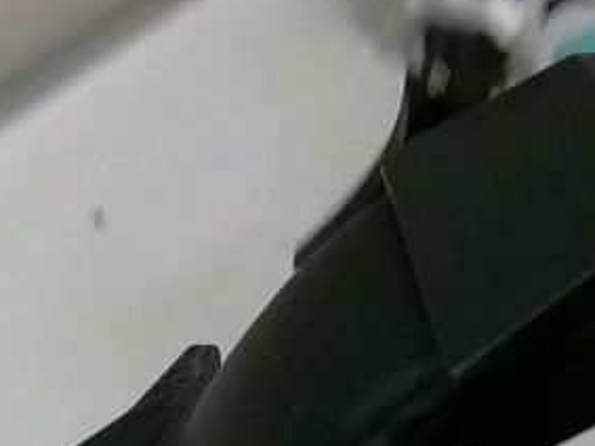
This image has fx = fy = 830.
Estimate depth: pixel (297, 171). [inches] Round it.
around 28 in
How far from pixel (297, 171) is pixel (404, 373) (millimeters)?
around 641 mm
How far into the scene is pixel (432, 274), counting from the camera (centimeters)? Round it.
around 7 cm
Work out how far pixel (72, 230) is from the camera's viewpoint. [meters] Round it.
around 0.69 m
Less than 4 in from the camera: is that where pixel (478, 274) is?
yes
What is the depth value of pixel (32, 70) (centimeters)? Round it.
around 80 cm
